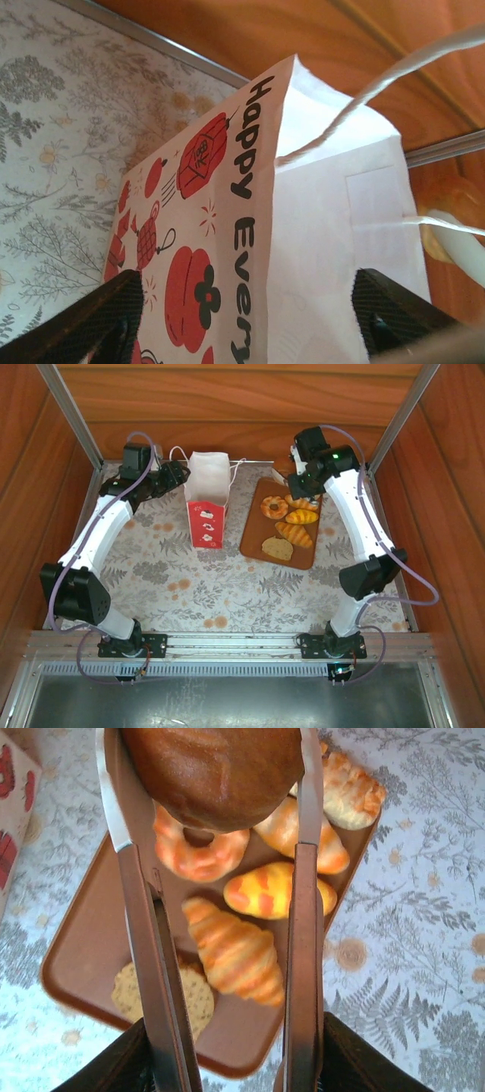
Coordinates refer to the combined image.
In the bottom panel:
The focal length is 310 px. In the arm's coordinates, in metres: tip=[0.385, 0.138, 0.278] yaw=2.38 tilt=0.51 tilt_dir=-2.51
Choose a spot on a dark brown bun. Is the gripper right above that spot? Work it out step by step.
Dark brown bun: at (213, 773)
Going straight down, the gripper lands at: (211, 963)
Error right in the picture ≈ -0.006 m
Error up in the picture ≈ 0.089 m
Picture right, in the arm's axes = (cos(yaw), sin(yaw)) = (cos(2.38), sin(2.38)) = (-0.724, 0.690)
Picture up, in the arm's axes = (-sin(yaw), cos(yaw)) = (-0.690, -0.724)
Move = error right × picture right + error up × picture up = -0.006 × (-0.724, 0.690) + 0.089 × (-0.690, -0.724) = (-0.057, -0.069) m
New position = tip + move = (0.385, 0.138) + (-0.057, -0.069) = (0.328, 0.069) m
Distance to move = √((-0.057)² + (-0.069)²) = 0.089 m
Lined up (within 0.02 m)? 0.089 ≥ 0.02, so no
